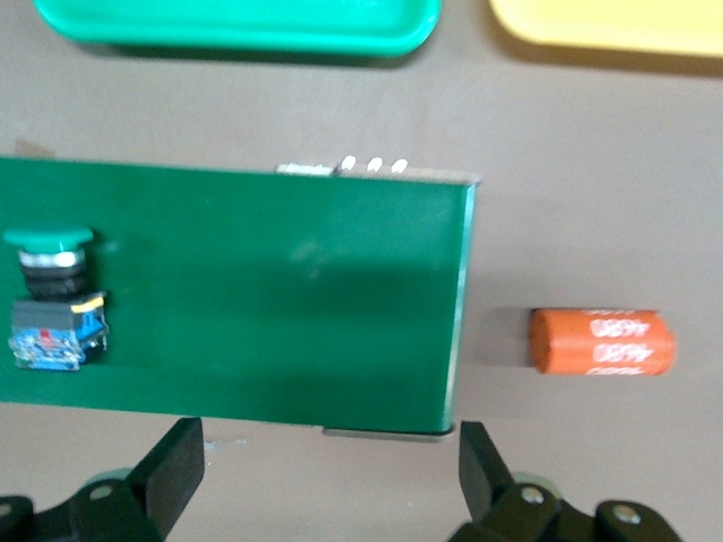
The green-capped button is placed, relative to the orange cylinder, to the left in this shot.
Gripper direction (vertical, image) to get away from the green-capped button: down.
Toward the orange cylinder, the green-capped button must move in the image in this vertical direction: down.
